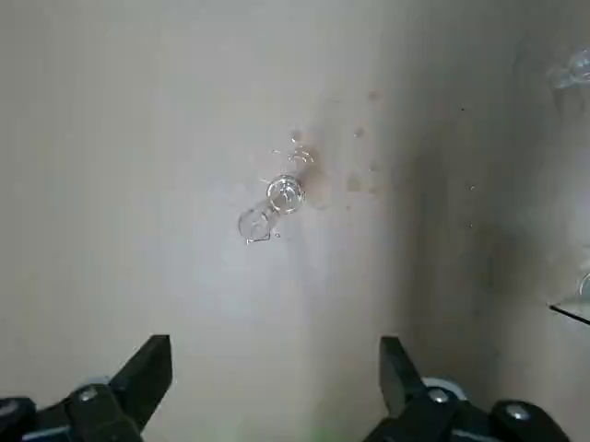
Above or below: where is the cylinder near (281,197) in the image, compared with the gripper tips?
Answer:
Above.
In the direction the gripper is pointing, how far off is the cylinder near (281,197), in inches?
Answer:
16.3 inches.
